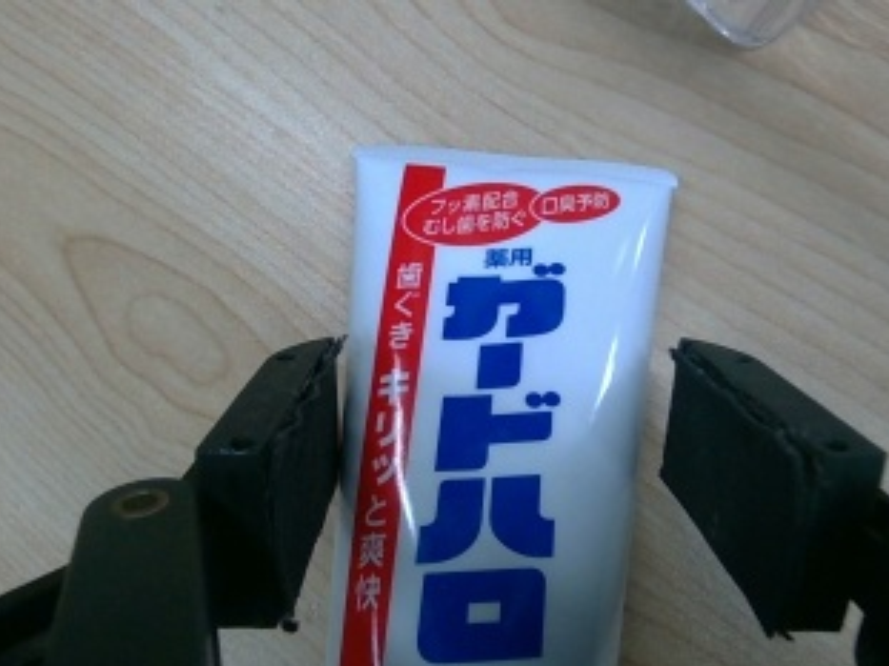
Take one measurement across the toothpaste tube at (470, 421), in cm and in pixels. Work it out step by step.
True size ~ 4.2 cm
Edge pixels: (348, 414), (639, 432)
Size in the image = sqrt((639 - 348)**2 + (432 - 414)**2) = 292 px
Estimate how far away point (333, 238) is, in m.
0.126
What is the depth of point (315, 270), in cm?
12.5
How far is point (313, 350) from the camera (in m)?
0.092
